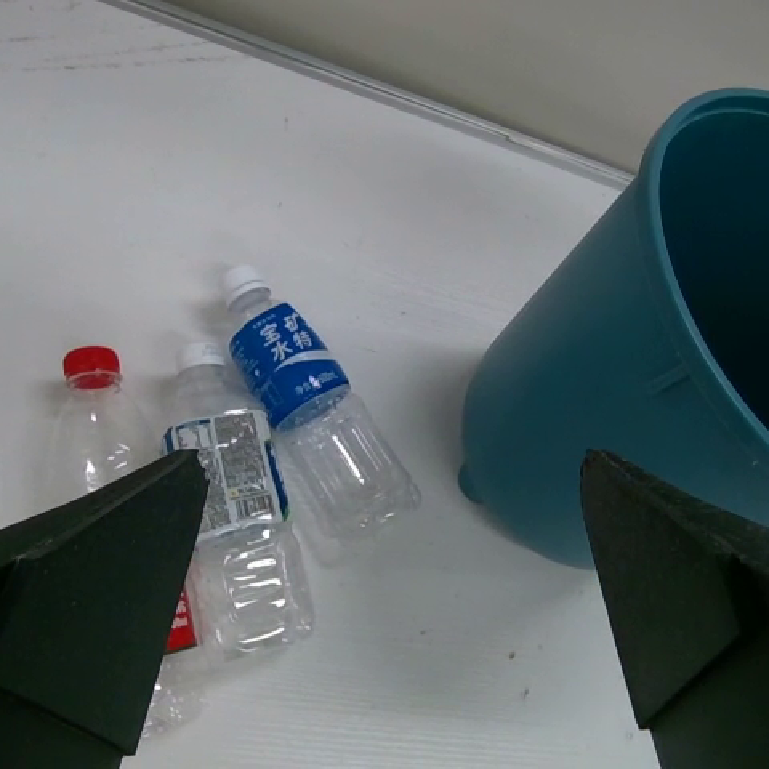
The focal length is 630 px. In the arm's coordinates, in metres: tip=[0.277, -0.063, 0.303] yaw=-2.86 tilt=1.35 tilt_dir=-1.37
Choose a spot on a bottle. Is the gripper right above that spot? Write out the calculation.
Bottle: at (358, 484)
Going straight down, the gripper lands at: (259, 593)
Offset right in the image: about 0.059 m
Offset up in the image: about 0.075 m
Image right, in the arm's axes = (cos(yaw), sin(yaw)) = (cos(-2.86), sin(-2.86)) = (-0.961, -0.278)
Image up, in the arm's axes = (-sin(yaw), cos(yaw)) = (0.278, -0.961)
Move = offset right * image right + offset up * image up = 0.059 * (-0.961, -0.278) + 0.075 * (0.278, -0.961) = (-0.036, -0.088) m
New position = tip + move = (0.277, -0.063) + (-0.036, -0.088) = (0.241, -0.151) m
Length of the move = sqrt((-0.036)^2 + (-0.088)^2) = 0.095 m
Lined up (within 0.02 m)? 0.095 >= 0.02, so no
